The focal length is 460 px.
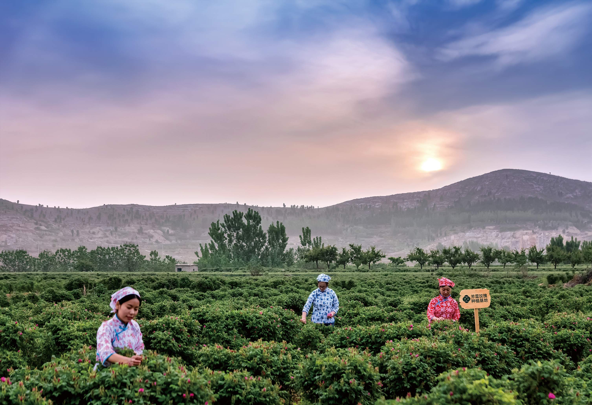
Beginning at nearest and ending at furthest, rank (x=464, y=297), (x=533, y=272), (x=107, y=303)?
1. (x=464, y=297)
2. (x=107, y=303)
3. (x=533, y=272)

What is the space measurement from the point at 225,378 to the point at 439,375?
2.75 m

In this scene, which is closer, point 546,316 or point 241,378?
point 241,378

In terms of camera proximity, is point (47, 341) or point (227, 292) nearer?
point (47, 341)

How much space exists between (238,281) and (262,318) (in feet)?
70.4

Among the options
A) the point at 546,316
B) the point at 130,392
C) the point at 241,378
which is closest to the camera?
the point at 130,392

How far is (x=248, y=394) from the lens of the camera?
5695 millimetres

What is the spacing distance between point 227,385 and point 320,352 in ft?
12.0

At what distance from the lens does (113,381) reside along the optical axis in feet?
16.2

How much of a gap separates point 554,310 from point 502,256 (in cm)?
5370

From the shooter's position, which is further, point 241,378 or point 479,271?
point 479,271

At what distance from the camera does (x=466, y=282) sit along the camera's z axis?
114 feet

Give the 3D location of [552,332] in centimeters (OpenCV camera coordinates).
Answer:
(509, 257, 911)

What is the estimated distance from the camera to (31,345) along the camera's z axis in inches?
362

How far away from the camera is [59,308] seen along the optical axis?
42.0 feet

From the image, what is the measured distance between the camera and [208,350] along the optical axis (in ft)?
24.6

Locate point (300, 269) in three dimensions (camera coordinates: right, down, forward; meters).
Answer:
(0.65, 10.85, 74.69)

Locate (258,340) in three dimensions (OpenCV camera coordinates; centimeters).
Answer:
(-66, 245, 816)

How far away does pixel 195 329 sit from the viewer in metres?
9.51

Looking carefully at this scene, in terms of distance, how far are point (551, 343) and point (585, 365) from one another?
1185 mm

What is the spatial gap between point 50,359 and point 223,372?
5039mm

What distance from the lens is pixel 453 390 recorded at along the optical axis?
4.50m

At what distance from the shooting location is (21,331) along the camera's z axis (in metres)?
9.24
